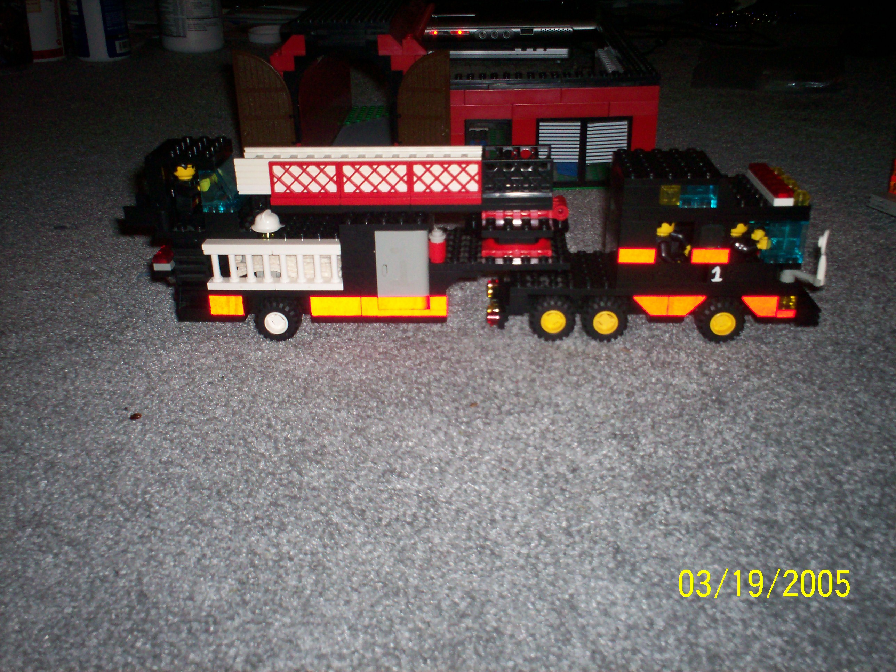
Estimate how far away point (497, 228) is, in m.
0.42
